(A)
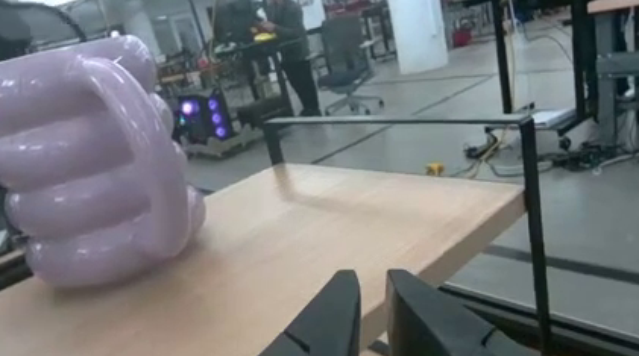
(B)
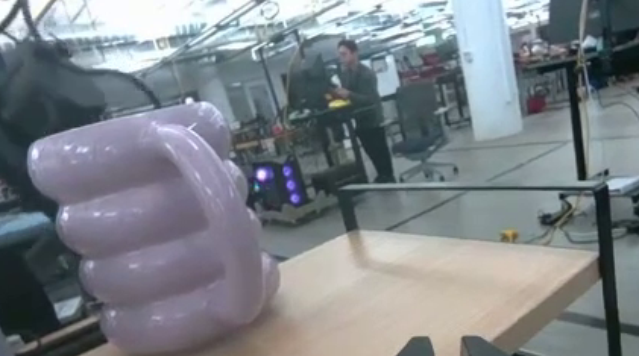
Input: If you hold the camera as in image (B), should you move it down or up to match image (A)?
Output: Down
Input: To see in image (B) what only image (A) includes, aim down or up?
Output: Down
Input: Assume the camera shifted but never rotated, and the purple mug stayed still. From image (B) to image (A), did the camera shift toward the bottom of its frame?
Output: Yes
